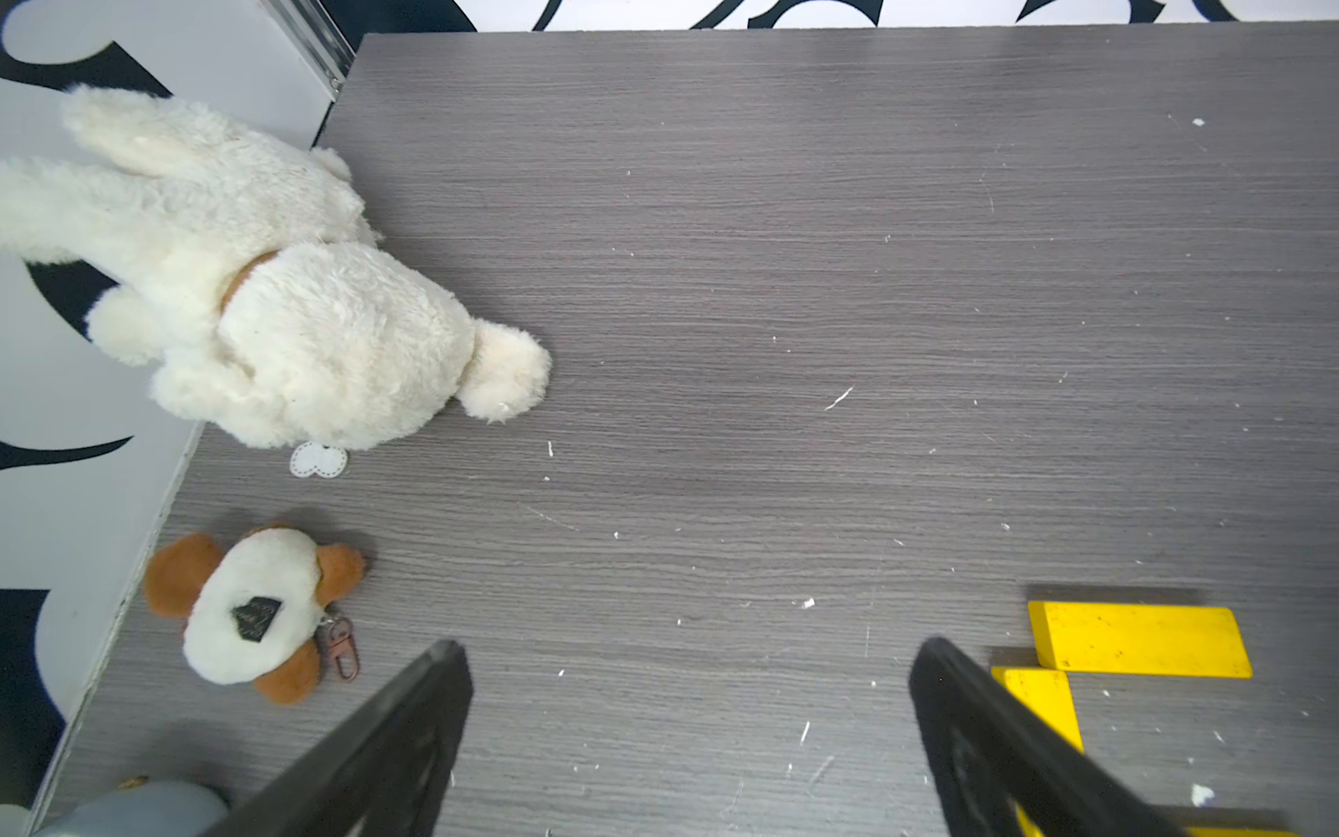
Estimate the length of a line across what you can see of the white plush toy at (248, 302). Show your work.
Actual span: about 17.2 cm
Endpoints: (157, 401), (353, 191)
Apparent span = sqrt((353 - 157)^2 + (401 - 191)^2) = 287 px
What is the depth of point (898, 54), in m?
0.406
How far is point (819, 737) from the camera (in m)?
0.240
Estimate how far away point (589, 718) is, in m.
0.250
